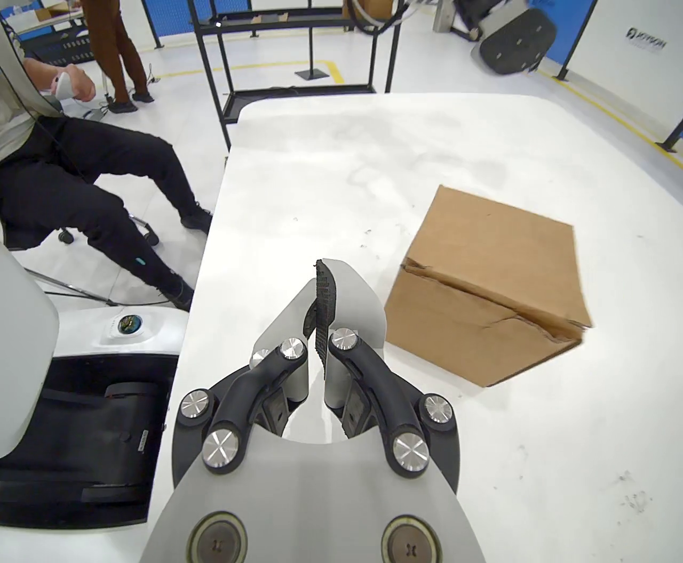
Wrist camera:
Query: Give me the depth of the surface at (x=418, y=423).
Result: Approx. 2.4 inches
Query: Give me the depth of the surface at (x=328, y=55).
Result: Approx. 105.0 inches
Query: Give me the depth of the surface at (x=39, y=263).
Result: Approx. 43.7 inches
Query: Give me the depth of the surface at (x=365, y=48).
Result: Approx. 110.2 inches
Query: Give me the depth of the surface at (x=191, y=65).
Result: Approx. 107.4 inches
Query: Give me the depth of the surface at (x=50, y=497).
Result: Approx. 15.6 inches
